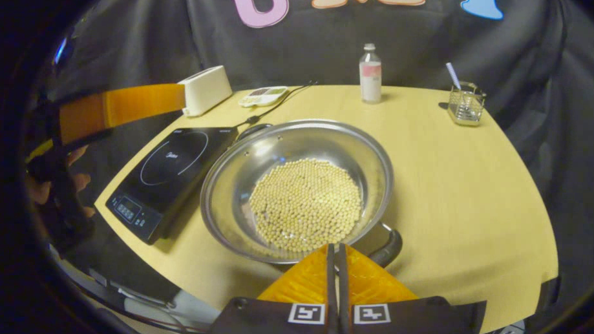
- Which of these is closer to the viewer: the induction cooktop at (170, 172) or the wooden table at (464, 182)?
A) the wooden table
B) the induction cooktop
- A) the wooden table
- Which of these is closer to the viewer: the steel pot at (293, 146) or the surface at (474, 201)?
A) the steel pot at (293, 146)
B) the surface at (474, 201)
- B) the surface at (474, 201)
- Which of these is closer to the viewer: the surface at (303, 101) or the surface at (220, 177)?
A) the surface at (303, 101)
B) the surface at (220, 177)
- B) the surface at (220, 177)
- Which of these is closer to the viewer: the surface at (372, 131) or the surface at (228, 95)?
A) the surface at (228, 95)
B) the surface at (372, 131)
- B) the surface at (372, 131)
